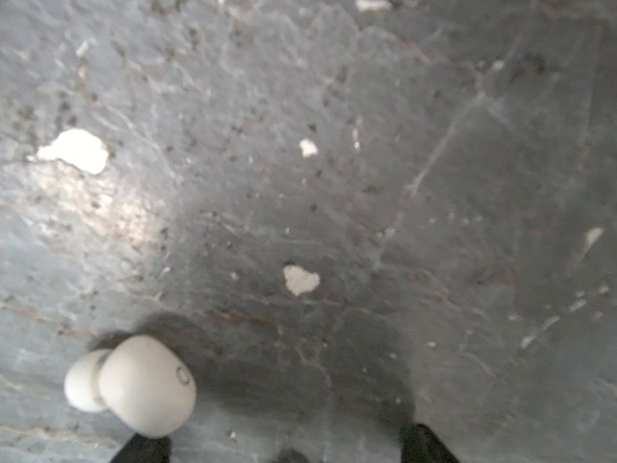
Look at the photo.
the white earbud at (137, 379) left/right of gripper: left
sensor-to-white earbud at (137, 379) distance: 7.5 cm
